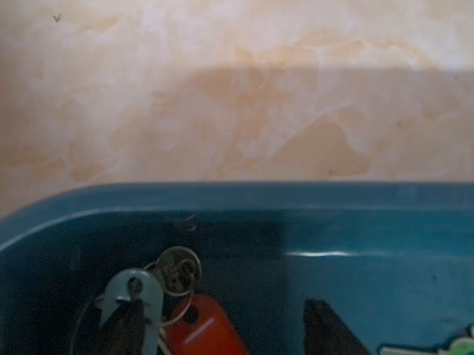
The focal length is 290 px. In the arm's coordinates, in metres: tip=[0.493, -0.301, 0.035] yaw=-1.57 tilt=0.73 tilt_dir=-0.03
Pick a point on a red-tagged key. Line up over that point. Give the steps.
Red-tagged key: at (214, 352)
Spot straight below the gripper: (220, 306)
Offset right in the image: about -0.002 m
Offset up in the image: about -0.014 m
Image right, in the arm's axes = (cos(yaw), sin(yaw)) = (cos(-1.57), sin(-1.57)) = (0.001, -1.000)
Image up, in the arm's axes = (-sin(yaw), cos(yaw)) = (1.000, 0.001)
Move = offset right * image right + offset up * image up = -0.002 * (0.001, -1.000) + (-0.014) * (1.000, 0.001) = (-0.014, 0.002) m
New position = tip + move = (0.493, -0.301) + (-0.014, 0.002) = (0.479, -0.299) m
Length of the move = sqrt((-0.014)^2 + 0.002^2) = 0.014 m
Lined up to begin with (within 0.02 m)? 0.014 < 0.02, so yes
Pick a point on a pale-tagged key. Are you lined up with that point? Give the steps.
Pale-tagged key: at (138, 291)
Spot straight below the gripper: (220, 306)
Offset right in the image: about -0.031 m
Offset up in the image: about 0.005 m
Image right, in the arm's axes = (cos(yaw), sin(yaw)) = (cos(-1.57), sin(-1.57)) = (0.001, -1.000)
Image up, in the arm's axes = (-sin(yaw), cos(yaw)) = (1.000, 0.001)
Move = offset right * image right + offset up * image up = -0.031 * (0.001, -1.000) + 0.005 * (1.000, 0.001) = (0.005, 0.031) m
New position = tip + move = (0.493, -0.301) + (0.005, 0.031) = (0.498, -0.270) m
Length of the move = sqrt(0.005^2 + 0.031^2) = 0.031 m
Lined up (within 0.02 m)? 0.031 >= 0.02, so no
